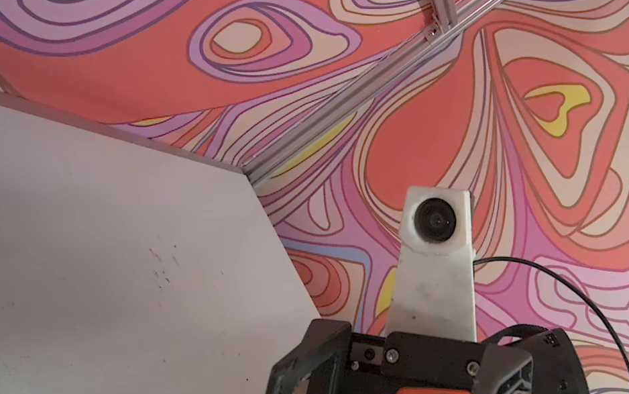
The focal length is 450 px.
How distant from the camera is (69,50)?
21.76 inches

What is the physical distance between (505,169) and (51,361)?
65.0cm

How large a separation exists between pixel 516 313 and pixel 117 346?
575 mm

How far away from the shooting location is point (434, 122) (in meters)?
0.803

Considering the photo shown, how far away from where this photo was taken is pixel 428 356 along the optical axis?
0.676 ft

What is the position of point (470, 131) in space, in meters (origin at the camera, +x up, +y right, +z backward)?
(0.110, 0.282, -0.771)

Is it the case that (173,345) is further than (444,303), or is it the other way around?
(173,345)

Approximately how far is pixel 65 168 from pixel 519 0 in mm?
718

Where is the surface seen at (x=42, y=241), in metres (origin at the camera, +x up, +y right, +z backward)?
(-0.039, -0.223, -0.452)

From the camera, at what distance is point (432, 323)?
221 millimetres

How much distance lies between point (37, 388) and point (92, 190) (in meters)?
0.218

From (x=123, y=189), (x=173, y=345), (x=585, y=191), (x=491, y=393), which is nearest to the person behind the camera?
(x=491, y=393)

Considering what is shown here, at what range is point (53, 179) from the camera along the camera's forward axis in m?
0.507

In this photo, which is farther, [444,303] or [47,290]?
[47,290]

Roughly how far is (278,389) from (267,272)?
57.6cm

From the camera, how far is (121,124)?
67.7 cm

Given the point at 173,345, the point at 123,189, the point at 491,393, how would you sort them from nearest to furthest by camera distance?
the point at 491,393
the point at 173,345
the point at 123,189

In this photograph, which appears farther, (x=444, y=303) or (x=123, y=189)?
(x=123, y=189)

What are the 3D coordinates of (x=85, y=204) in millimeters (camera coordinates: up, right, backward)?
(-10, -218, -520)

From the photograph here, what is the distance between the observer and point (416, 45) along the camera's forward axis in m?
0.816

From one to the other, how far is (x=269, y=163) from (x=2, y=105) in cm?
44.8

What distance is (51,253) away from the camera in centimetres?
45.1

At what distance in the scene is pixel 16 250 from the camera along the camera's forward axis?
429 mm
